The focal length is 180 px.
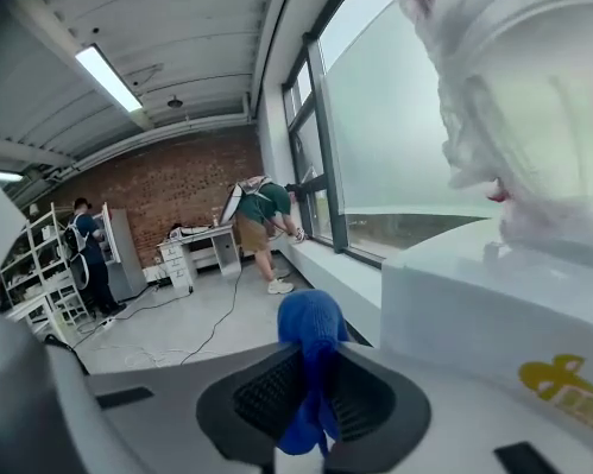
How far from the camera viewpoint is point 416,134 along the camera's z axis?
0.729 m

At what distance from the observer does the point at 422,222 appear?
2.809 ft

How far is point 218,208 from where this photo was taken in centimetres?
322.8

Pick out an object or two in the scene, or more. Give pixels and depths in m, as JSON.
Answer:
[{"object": "cloth", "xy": [309, 340], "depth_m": 0.086}]

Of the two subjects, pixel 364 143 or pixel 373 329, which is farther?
pixel 364 143

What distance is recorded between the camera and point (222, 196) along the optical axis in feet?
10.568

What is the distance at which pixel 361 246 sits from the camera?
4.952ft

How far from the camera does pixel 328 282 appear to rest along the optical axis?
51.78 inches

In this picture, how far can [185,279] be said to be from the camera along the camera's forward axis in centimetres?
266.2

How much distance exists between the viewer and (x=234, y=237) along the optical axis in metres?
3.144

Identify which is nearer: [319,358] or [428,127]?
[319,358]

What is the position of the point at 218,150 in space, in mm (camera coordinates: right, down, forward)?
(-1443, -1581, 3081)

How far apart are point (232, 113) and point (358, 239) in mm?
3206

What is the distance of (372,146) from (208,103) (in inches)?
120.15

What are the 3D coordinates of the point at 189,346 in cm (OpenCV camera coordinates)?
(-91.2, 87.2, 124.3)

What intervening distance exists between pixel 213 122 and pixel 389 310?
3664 mm

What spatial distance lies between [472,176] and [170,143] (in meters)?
4.018

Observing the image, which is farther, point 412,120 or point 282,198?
point 282,198
